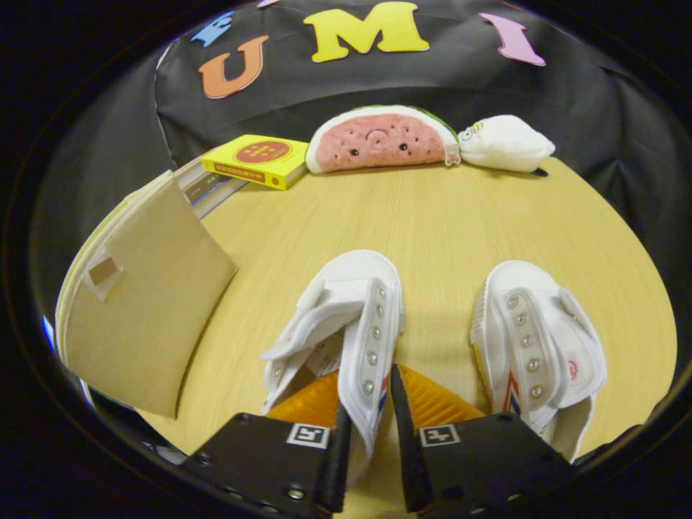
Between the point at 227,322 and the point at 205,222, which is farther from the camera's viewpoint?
the point at 205,222

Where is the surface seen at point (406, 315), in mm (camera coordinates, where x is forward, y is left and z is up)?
(187, -50, -54)

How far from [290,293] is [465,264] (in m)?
0.18

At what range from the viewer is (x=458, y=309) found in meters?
0.18

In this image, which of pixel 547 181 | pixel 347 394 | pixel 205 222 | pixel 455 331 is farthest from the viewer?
pixel 205 222

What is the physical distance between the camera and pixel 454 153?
1.185 ft

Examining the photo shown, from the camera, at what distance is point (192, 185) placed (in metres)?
0.44

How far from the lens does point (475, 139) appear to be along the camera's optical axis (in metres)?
0.32

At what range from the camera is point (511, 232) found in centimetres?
23.0

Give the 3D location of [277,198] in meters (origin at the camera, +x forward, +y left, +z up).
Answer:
(0.426, 0.137, 0.134)

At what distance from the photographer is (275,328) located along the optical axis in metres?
0.21

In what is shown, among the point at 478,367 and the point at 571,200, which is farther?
the point at 571,200

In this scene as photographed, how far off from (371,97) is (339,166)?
1.167 feet

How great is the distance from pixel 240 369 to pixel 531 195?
1.555 ft

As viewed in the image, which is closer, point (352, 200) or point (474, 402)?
point (474, 402)

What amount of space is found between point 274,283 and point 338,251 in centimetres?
8.6

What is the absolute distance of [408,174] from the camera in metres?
0.39

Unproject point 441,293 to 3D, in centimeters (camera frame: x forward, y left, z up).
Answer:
(19.5, -8.5, -3.5)

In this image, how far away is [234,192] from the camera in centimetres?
51.8

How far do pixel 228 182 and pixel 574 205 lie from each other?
0.74 metres

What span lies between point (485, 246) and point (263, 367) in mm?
266

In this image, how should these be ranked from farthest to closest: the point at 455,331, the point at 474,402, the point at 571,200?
the point at 571,200, the point at 455,331, the point at 474,402

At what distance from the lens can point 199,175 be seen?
45.9 cm
